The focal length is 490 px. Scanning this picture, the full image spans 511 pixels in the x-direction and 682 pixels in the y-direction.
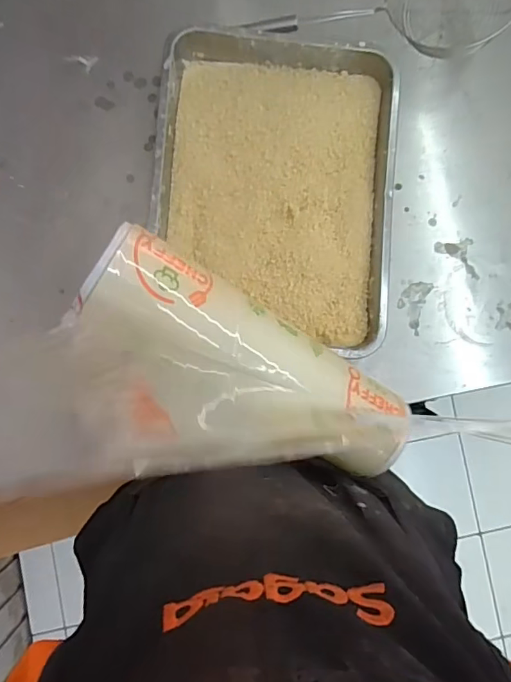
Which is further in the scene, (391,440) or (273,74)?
(273,74)

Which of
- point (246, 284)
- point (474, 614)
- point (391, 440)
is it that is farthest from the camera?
point (474, 614)

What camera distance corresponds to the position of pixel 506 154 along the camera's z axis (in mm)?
673

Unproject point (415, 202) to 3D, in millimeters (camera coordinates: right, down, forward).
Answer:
(211, -183, 652)

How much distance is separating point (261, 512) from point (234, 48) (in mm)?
547

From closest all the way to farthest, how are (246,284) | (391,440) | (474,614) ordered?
1. (391,440)
2. (246,284)
3. (474,614)

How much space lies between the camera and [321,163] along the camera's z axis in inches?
24.43

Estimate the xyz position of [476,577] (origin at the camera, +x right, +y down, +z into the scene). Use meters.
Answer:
(0.642, 0.688, 1.436)

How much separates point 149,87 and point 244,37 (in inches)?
5.30

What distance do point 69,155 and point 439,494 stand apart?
4.493ft

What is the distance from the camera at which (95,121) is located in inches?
24.72

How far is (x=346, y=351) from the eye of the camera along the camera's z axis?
58.7 cm

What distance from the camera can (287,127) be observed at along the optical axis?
0.616 m

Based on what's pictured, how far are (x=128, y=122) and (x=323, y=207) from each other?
0.272 metres

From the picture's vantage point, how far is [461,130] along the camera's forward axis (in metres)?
0.679

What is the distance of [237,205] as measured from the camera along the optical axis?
613 millimetres

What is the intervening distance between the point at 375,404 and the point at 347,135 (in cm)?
36.6

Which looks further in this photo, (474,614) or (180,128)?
(474,614)

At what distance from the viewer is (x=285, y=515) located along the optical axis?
36.1 cm

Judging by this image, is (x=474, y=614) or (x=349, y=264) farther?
(x=474, y=614)

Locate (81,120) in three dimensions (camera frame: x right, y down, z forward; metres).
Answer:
(-0.221, -0.280, 0.626)

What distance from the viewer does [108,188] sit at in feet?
2.044

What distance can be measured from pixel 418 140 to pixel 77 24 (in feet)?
1.538
